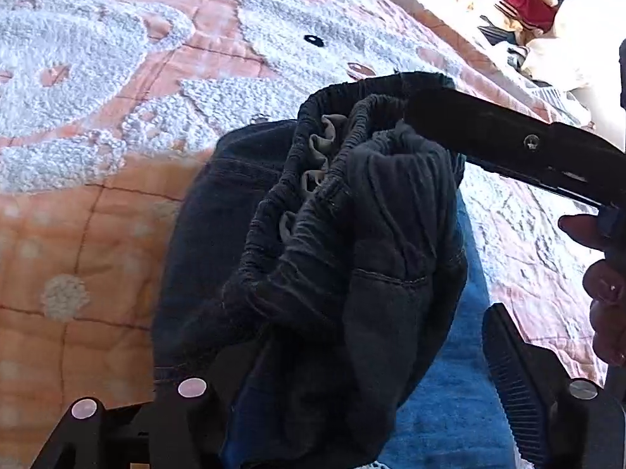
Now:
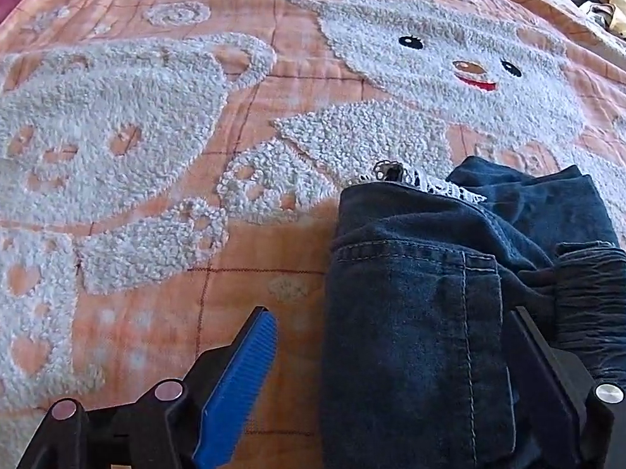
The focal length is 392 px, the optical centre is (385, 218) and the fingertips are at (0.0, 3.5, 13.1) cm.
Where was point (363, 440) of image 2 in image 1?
[189, 330]
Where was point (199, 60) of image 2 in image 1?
[130, 21]
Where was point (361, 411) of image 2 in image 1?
[194, 308]
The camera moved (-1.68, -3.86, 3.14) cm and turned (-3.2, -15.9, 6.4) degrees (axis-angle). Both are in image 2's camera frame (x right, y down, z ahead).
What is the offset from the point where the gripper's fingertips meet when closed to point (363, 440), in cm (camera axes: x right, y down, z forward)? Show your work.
Same point in image 1: (189, 330)
Lens distortion: too large to triangulate
Depth by eye ≈ 12.0 cm
Right of the camera ≈ -0.7 cm
Down from the camera ≈ 7.7 cm
From the fingertips = (right, down, depth) - fingertips = (-0.7, 7.7, 12.0) - (0.0, 3.5, 13.1) = (-0.7, 4.2, -1.1) cm
Between the fingers? no
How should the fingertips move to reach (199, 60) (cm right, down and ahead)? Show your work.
Same point in image 1: (130, 21)
Lens distortion: too large to triangulate
Depth by eye ≈ 25.0 cm
Right of the camera ≈ -13.8 cm
Down from the camera ≈ -11.8 cm
From the fingertips = (right, down, depth) - fingertips = (-13.8, -11.8, 25.0) - (0.0, 3.5, 13.1) = (-13.8, -15.3, 11.9) cm
Between the fingers? no
